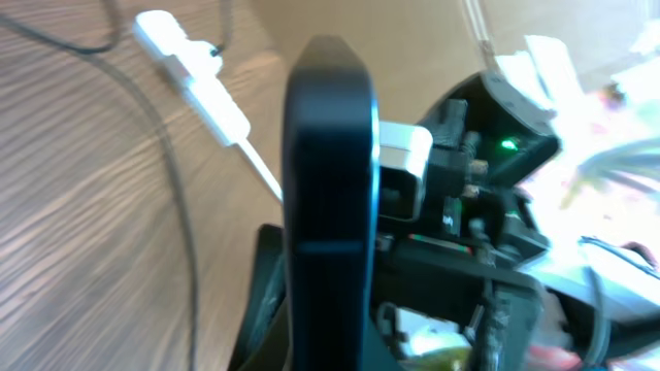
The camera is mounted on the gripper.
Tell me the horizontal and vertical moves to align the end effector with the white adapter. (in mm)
The end effector points straight at the white adapter after shifting 191 mm left and 28 mm up.
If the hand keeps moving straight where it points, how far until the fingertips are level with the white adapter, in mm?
The axial distance from the jaws to the white adapter is 398 mm.
